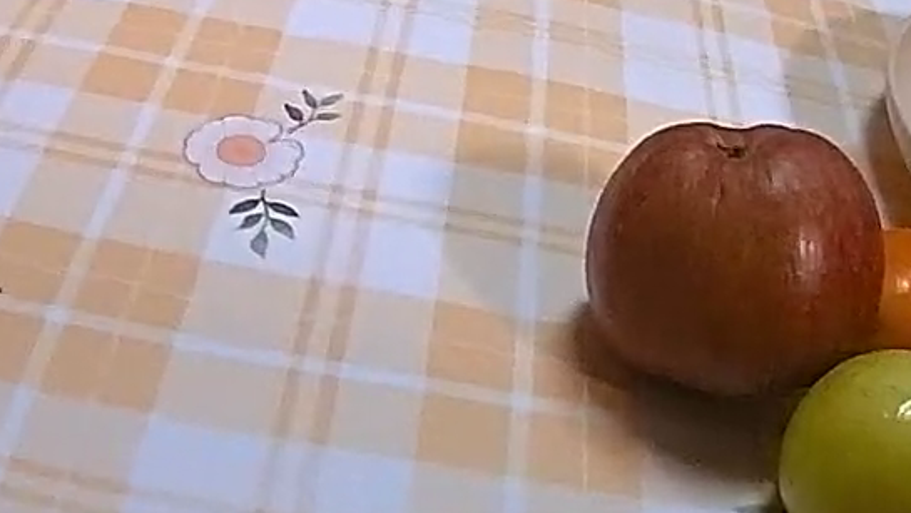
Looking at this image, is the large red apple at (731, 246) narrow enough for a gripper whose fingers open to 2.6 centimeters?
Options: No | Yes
No
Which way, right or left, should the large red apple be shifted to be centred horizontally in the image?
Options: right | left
left
